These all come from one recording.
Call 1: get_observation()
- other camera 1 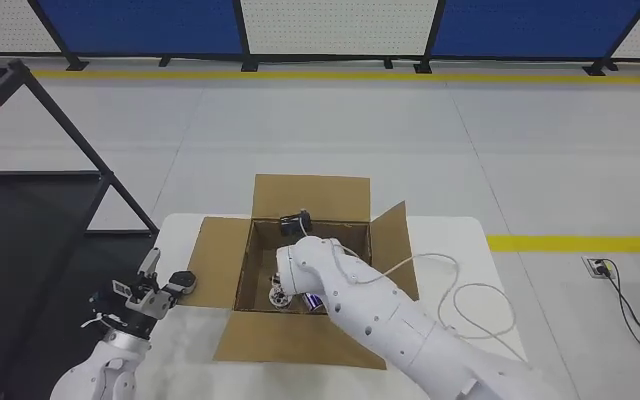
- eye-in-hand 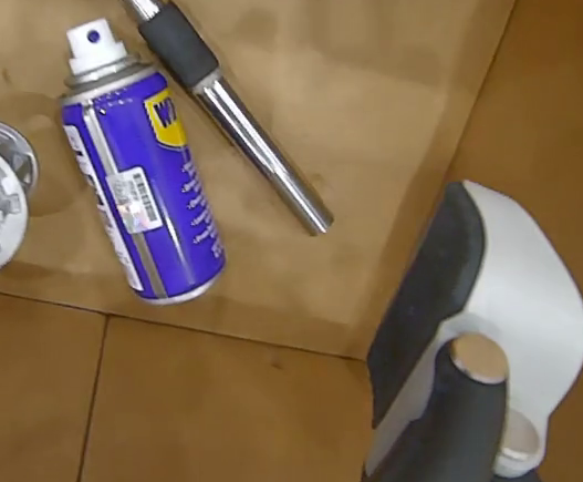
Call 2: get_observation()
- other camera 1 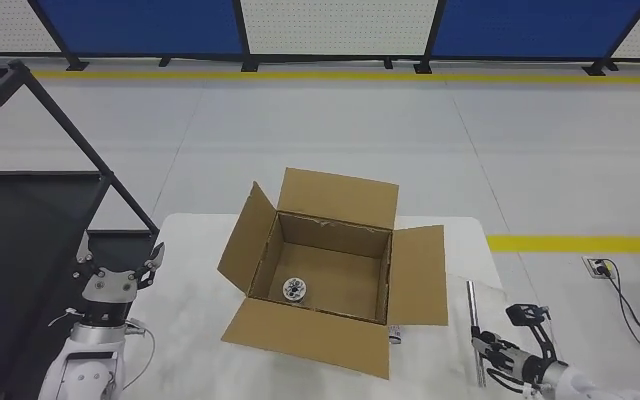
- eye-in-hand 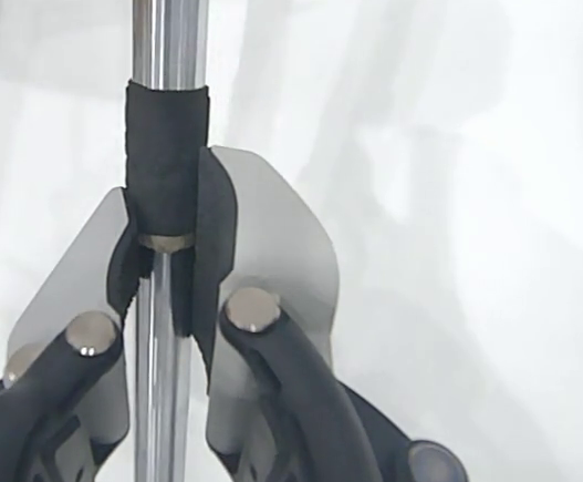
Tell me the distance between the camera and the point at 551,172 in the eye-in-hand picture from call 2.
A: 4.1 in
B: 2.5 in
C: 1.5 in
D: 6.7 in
D
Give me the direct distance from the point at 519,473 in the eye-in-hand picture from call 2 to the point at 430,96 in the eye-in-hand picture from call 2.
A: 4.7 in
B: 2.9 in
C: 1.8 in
A
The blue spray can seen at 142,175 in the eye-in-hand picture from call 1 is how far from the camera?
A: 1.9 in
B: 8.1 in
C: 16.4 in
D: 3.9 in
B
